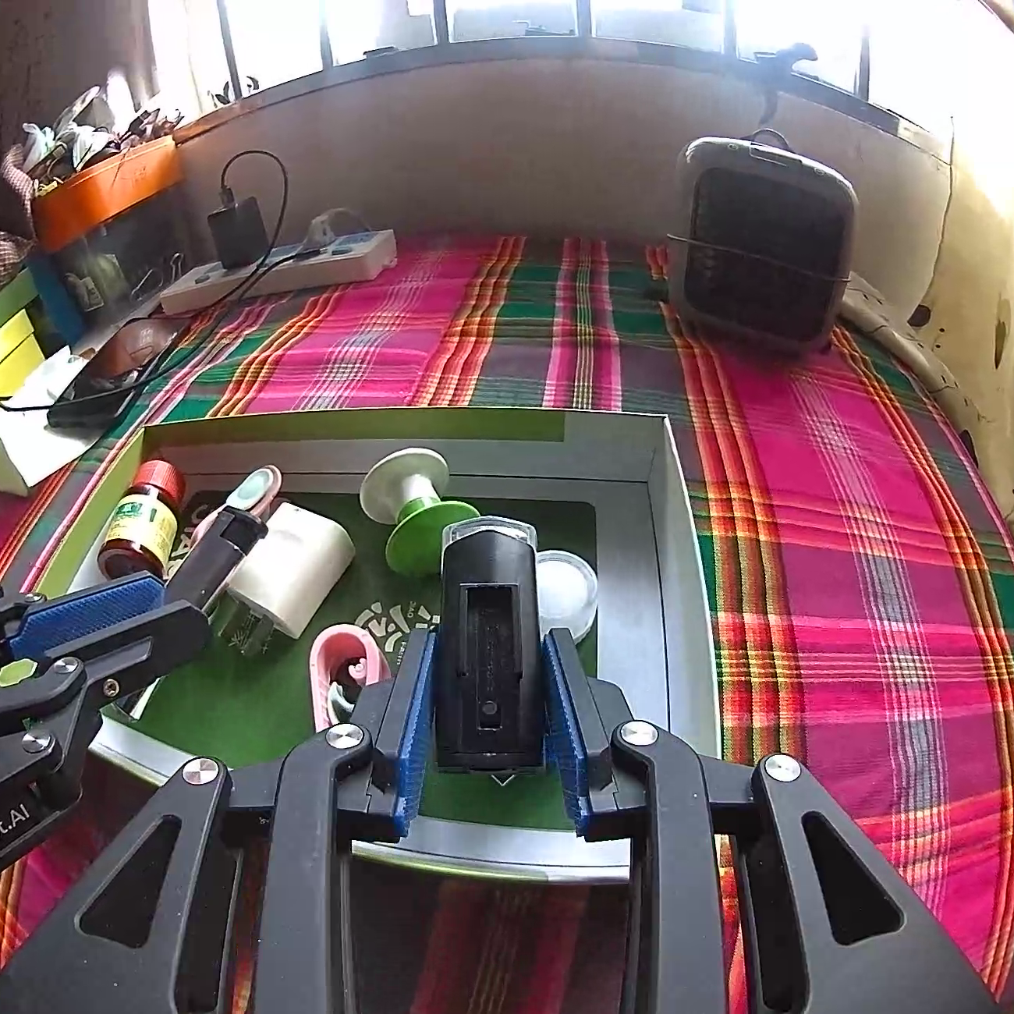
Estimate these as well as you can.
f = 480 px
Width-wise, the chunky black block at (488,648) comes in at 0.024 m.
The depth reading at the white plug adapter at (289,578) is 0.147 m.
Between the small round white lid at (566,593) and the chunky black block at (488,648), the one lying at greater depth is the small round white lid.
